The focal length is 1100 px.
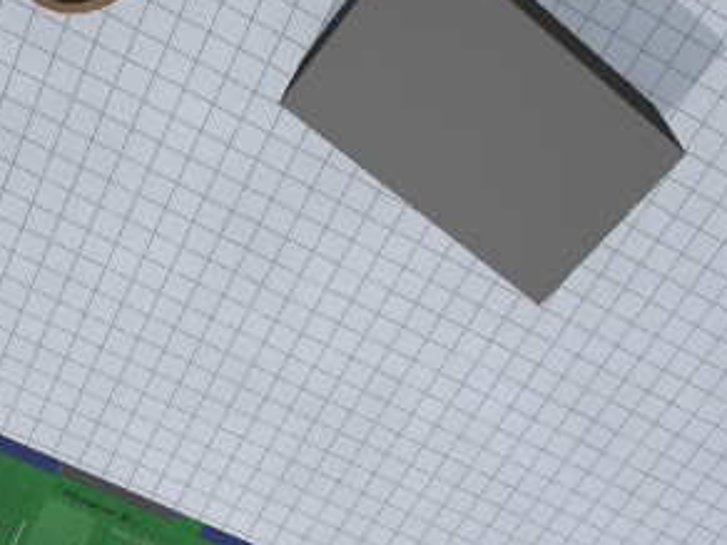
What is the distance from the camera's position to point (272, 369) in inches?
15.21

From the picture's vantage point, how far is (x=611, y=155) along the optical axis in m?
0.296

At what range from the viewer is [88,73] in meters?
0.350

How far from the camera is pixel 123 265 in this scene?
374mm

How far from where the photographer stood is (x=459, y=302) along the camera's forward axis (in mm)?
371

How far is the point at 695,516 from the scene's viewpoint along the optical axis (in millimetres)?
399

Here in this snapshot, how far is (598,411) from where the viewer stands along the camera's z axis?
385mm

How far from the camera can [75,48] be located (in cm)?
34.7

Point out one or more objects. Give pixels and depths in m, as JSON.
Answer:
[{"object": "block", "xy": [481, 108], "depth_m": 0.294}]
